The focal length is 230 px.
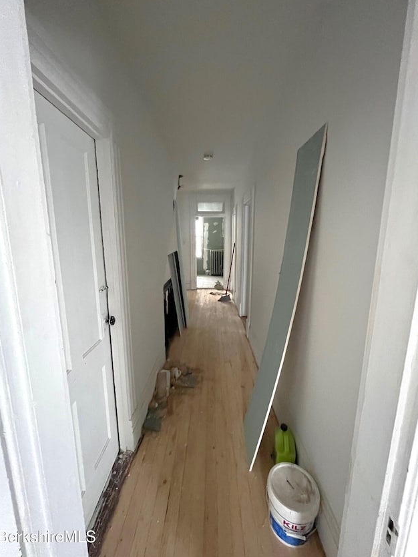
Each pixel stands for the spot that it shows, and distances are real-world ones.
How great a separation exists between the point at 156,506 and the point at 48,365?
1408 mm

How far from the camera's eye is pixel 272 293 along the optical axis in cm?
218

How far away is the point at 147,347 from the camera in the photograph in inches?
83.1

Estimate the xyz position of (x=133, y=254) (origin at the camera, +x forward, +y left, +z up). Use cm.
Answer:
(175, 56, 18)

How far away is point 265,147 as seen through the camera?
2515 mm

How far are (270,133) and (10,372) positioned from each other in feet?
8.73

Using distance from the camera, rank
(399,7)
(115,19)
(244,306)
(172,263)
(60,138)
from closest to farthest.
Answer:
(399,7)
(60,138)
(115,19)
(172,263)
(244,306)

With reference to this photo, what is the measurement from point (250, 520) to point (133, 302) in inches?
57.9

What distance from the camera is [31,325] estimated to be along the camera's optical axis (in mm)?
447

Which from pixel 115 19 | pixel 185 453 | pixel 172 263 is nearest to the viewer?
pixel 115 19

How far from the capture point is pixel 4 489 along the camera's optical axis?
1.34 feet

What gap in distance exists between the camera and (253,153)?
3160 millimetres

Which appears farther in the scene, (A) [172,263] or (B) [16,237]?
(A) [172,263]

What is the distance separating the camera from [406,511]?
433 mm

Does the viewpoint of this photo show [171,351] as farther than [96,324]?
Yes

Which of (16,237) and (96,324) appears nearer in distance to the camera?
(16,237)

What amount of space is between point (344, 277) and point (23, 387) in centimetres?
116

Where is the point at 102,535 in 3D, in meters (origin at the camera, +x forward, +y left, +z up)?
(1.20, 0.55, -1.32)

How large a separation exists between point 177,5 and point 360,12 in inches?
33.3

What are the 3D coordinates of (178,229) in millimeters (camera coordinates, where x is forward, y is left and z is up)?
(3934, 511, 825)

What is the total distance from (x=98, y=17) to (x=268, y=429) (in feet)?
9.41

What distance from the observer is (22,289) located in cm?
43

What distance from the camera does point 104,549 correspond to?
3.78ft
